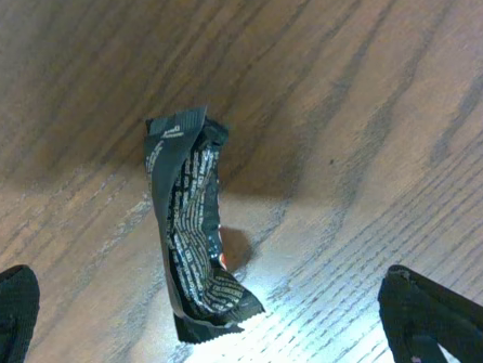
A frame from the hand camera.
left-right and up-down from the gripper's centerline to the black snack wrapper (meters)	0.002 right; 0.017 down
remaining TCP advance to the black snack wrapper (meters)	0.014
